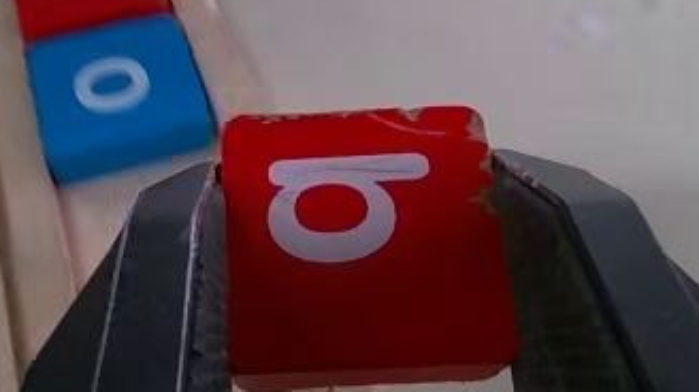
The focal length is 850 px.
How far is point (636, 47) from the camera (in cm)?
17.7
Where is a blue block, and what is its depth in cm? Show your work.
Pixel: (120, 101)
Opposite edges: (38, 116), (199, 76)
Apparent size = √((199 - 38)² + (116 - 76)²) = 166 px
Real size ≈ 3.2 cm
Distance from the camera = focal length · real size / apparent size = 850 · 3.2 / 166 = 16.4 cm
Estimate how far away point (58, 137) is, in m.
0.157
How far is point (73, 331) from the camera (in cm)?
6.8
